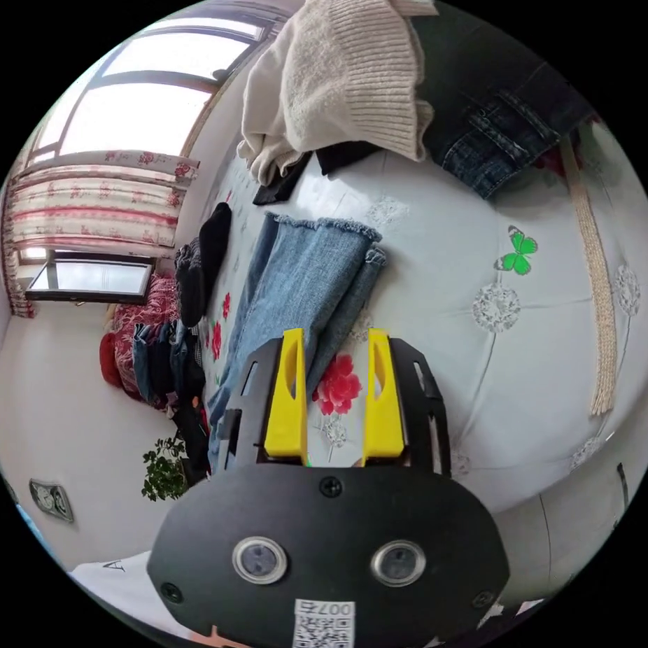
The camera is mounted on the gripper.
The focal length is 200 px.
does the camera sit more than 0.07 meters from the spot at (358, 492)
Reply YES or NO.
NO

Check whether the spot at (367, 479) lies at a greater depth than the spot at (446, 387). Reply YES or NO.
NO

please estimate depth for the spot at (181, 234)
Close to 1.332 meters.

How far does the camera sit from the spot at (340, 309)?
Looks like 0.185 meters.

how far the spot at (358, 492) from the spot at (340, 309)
Looks like 0.156 meters.

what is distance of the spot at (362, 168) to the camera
That's 0.195 meters.

